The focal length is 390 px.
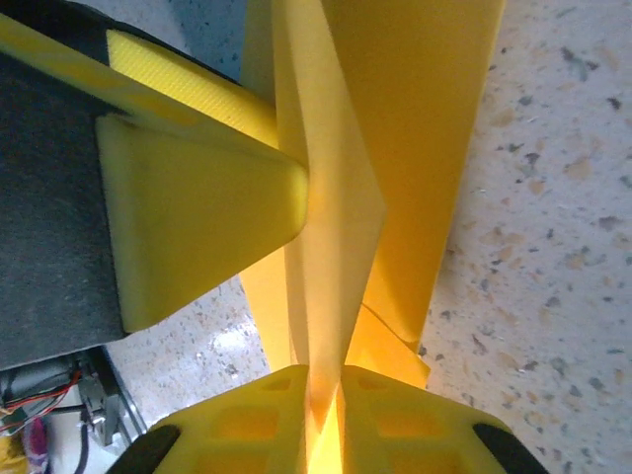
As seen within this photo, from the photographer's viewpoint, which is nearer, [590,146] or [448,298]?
[590,146]

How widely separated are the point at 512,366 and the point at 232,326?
0.364 feet

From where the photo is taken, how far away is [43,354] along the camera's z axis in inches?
2.45

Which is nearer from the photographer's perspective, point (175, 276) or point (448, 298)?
point (175, 276)

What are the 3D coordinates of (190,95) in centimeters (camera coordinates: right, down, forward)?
(-3.5, -4.0, 10.5)

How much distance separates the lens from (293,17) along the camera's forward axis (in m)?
0.087

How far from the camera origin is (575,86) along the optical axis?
0.065 meters

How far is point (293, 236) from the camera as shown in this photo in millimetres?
80

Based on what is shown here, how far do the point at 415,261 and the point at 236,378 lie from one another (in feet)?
0.349

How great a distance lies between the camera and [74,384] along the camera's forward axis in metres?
0.351

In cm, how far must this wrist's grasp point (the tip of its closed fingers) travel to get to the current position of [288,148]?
5.8

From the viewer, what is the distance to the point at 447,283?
8.6cm

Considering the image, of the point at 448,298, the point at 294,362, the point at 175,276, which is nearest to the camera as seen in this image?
the point at 175,276

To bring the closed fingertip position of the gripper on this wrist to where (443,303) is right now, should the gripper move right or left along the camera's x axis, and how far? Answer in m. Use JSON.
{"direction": "right", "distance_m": 0.027}

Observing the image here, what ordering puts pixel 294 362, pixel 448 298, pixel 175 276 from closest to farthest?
pixel 175 276 → pixel 448 298 → pixel 294 362

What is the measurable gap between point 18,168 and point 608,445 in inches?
4.04

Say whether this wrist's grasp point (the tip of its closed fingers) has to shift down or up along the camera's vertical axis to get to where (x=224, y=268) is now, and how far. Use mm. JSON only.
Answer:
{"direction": "up", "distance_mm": 30}

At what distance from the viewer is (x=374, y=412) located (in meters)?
0.069

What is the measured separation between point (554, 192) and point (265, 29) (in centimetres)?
9.7

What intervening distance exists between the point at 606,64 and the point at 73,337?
0.315 feet

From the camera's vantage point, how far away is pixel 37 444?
2.125 ft

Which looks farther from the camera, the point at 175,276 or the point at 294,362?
the point at 294,362

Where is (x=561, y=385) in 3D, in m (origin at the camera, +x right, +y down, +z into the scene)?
(0.046, 0.027, 0.072)

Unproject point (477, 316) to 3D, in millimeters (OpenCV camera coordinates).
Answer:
(34, 16, 82)

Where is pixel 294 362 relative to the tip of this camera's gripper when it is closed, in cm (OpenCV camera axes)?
(-0.8, 0.2, 2.3)

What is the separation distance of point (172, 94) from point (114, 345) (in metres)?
0.260

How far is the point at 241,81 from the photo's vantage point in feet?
0.435
